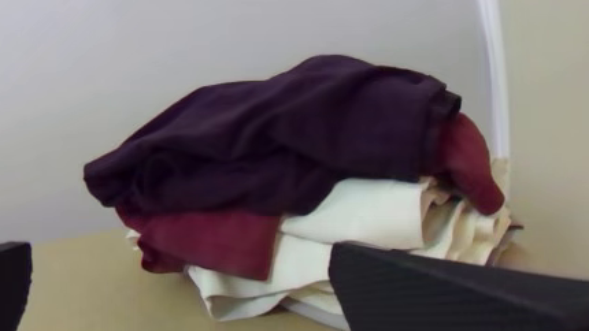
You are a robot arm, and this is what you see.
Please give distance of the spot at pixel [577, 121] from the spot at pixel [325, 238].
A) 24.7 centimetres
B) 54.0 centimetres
B
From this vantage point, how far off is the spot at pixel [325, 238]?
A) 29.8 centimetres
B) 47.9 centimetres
A
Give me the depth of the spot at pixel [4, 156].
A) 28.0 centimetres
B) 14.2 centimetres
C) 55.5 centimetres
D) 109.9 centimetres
C
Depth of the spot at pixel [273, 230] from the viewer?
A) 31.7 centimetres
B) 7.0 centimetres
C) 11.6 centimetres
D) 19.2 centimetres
A
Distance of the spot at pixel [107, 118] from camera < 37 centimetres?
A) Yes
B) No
B
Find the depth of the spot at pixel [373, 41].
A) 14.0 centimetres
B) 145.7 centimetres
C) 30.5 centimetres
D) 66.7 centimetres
D
